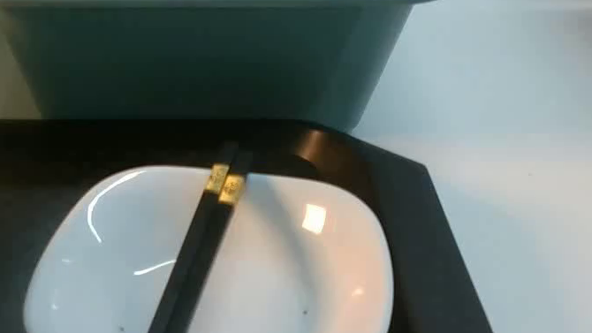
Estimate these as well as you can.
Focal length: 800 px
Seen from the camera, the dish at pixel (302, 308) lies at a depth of 0.301 metres.
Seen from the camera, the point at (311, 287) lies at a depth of 0.304 metres.
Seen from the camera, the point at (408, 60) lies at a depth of 0.490 metres.
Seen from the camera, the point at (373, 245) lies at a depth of 0.289 metres.
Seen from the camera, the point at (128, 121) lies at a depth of 0.399 metres.
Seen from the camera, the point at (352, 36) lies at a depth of 0.369 metres.
